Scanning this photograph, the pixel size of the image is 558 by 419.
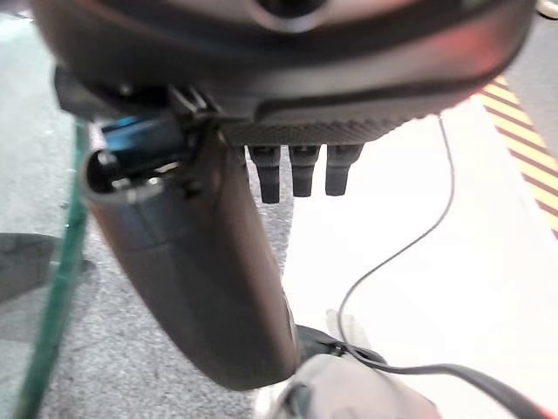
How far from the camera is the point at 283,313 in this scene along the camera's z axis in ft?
0.268

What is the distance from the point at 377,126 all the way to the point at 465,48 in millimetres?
23

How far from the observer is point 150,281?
0.055m

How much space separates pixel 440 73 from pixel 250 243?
1.98 inches

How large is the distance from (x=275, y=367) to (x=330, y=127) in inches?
2.82

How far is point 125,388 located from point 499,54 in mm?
557

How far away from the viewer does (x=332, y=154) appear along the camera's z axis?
0.127m

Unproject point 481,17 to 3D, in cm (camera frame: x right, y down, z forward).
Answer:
(3.2, -3.1, 4.0)

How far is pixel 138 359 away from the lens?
1.428 feet

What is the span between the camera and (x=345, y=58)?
4.3 cm

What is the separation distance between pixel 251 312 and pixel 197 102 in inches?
1.97

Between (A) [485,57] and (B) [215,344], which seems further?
(B) [215,344]

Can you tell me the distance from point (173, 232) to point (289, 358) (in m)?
0.060

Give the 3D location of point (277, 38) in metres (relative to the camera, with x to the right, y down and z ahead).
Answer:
(0.000, -0.029, 0.042)

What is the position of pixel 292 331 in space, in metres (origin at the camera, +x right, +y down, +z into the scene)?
(0.005, 0.040, 0.093)

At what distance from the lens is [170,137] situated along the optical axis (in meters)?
0.050

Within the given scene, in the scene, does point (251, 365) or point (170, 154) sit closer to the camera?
point (170, 154)

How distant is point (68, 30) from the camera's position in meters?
0.041

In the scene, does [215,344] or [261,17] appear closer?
[261,17]

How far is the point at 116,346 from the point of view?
44.7 cm

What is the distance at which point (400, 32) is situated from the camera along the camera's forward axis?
0.041 meters
